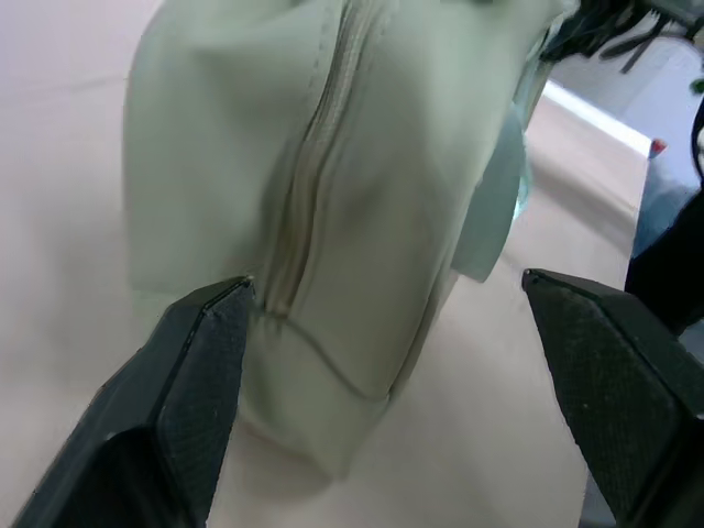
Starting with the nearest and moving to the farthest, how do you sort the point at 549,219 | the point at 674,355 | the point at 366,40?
the point at 674,355 < the point at 366,40 < the point at 549,219

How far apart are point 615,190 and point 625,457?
0.503m

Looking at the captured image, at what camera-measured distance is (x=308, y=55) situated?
9.5cm

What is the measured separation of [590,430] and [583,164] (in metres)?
0.512

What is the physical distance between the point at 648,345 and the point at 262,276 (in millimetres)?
92

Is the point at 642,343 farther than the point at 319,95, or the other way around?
the point at 319,95

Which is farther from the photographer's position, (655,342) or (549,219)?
(549,219)

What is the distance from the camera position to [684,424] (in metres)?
0.057

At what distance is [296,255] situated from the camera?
0.118m

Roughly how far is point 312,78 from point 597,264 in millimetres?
338

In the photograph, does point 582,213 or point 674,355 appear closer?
point 674,355

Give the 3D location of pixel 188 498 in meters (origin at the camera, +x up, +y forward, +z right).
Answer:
(-0.035, 0.063, -0.025)

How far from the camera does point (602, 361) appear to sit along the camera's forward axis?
2.82 inches

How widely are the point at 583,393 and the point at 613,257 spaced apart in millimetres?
353

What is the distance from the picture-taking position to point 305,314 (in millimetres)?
126

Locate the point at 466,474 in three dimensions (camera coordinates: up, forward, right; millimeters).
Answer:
(-94, 190, 49)

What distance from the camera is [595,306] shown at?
2.96 inches

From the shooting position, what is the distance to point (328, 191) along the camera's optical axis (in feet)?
0.347

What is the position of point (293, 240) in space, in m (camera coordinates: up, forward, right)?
(0.006, 0.116, -0.017)

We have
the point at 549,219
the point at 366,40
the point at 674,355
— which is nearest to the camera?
the point at 674,355

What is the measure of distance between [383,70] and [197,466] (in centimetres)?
8.4

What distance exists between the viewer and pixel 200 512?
0.066 metres

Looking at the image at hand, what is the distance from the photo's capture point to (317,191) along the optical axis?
106 mm
